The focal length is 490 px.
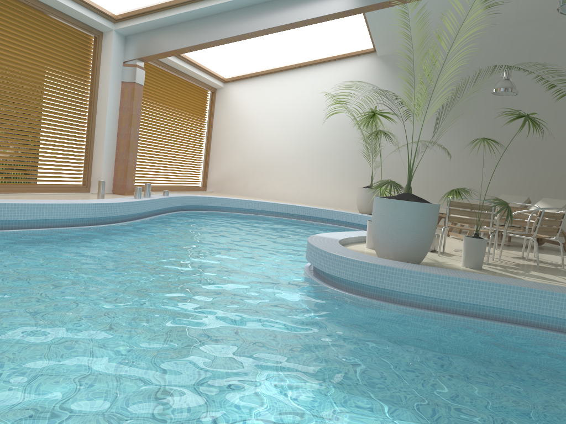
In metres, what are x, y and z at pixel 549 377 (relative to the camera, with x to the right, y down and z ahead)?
(1.59, 0.99, 2.93)

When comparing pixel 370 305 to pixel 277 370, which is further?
pixel 370 305

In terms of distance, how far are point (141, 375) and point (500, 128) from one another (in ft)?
39.6

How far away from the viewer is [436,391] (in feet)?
8.34

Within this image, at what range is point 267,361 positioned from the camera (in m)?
2.69

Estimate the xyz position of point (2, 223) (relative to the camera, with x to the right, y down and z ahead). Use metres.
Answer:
(-3.31, 0.13, 5.78)

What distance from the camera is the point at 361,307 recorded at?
13.4 feet

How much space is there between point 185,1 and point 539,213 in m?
6.61

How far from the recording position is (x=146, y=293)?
3749 mm

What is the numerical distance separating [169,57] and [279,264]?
24.0 feet

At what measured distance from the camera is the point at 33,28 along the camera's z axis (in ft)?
25.9

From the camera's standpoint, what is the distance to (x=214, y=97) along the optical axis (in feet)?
46.7

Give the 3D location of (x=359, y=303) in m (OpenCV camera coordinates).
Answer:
(0.65, 0.79, 4.18)

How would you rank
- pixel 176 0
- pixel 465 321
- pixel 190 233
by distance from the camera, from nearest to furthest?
1. pixel 465 321
2. pixel 190 233
3. pixel 176 0

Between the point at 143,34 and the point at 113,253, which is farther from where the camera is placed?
the point at 143,34

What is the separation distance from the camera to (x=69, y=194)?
8.47 meters

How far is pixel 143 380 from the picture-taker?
2.28m

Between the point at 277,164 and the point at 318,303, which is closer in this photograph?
the point at 318,303

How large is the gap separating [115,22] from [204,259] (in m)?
5.84

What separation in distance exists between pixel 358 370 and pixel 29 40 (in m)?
7.67

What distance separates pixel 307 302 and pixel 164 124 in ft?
30.2

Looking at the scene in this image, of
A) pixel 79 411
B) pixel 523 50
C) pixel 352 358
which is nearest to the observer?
pixel 79 411

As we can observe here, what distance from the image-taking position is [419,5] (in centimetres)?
977
